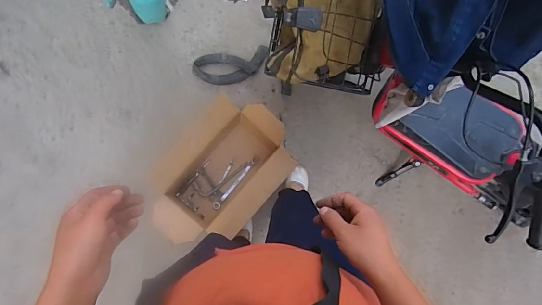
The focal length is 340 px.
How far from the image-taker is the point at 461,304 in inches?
59.89

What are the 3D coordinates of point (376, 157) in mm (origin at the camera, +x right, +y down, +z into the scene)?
(457, 22, 1491)

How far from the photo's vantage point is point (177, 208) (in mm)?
1165

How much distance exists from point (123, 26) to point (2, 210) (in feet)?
2.712

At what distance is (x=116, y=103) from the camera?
135.9 centimetres

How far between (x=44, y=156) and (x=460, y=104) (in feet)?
4.951

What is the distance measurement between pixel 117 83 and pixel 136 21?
0.258 metres

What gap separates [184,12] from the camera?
55.23 inches

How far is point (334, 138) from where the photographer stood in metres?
1.444

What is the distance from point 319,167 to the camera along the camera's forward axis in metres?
1.444

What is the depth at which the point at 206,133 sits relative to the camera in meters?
1.177

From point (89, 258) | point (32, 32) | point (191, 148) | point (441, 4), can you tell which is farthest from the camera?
point (32, 32)

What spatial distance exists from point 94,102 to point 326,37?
1023 mm

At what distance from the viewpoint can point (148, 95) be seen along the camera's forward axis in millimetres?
1373

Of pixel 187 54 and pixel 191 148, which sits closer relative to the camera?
pixel 191 148

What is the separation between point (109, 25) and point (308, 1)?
92.1 centimetres

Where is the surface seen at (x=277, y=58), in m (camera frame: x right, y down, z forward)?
(0.018, -0.239, 0.879)

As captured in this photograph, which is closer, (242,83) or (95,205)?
(95,205)

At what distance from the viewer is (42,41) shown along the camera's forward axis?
1.302 meters

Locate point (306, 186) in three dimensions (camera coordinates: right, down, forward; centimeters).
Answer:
(14.7, 14.1, 141.3)

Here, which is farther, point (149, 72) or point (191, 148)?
point (149, 72)

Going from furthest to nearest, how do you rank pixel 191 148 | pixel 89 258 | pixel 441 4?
pixel 191 148, pixel 441 4, pixel 89 258

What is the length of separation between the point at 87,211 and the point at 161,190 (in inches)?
31.44
